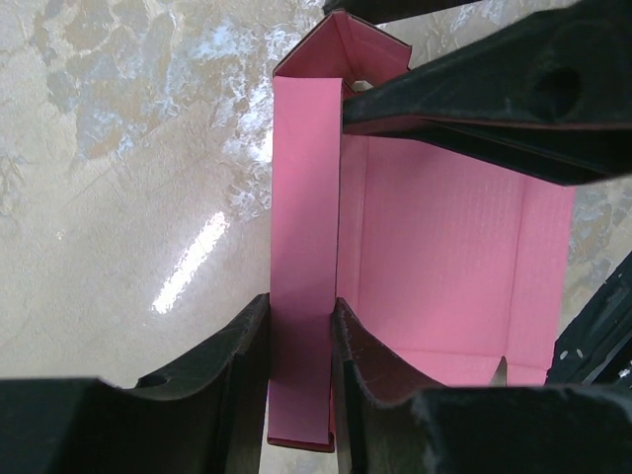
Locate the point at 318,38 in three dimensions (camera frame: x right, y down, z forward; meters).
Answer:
(-0.001, -0.064, 0.122)

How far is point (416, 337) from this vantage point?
0.668 ft

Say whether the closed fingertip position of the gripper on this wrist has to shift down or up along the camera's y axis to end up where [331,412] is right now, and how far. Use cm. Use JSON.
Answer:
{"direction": "down", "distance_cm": 3.5}

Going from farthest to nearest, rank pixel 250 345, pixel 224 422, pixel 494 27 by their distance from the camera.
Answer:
pixel 494 27 → pixel 250 345 → pixel 224 422

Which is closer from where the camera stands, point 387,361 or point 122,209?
point 387,361

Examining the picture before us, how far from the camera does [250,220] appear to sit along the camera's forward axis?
202 millimetres

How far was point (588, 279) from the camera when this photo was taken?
208mm

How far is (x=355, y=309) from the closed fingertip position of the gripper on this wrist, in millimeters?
63

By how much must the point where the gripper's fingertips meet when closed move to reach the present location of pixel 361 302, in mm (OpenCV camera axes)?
(29, 9, 56)

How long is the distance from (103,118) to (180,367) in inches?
6.52

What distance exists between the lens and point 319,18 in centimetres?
18.7

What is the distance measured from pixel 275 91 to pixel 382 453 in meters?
0.10

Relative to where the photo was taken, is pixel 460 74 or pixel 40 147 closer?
pixel 460 74

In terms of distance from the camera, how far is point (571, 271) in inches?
8.17

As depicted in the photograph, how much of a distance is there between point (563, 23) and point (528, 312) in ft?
0.55

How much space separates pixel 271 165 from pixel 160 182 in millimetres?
58

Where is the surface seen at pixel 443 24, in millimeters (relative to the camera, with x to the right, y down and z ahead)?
(60, -106, 188)

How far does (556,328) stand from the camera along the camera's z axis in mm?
194

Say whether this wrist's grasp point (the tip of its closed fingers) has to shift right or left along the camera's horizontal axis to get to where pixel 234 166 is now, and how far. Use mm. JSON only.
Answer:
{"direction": "left", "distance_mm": 37}

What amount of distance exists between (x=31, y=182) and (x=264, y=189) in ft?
0.40

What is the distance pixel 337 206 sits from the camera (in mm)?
119

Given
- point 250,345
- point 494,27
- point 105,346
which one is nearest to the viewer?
point 250,345

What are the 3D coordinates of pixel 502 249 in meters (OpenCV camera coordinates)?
(0.090, 0.005, 0.192)

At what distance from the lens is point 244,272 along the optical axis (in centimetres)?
20.6

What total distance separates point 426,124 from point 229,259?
0.434ft

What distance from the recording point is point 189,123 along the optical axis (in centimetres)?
19.4

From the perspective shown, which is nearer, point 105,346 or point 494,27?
point 494,27
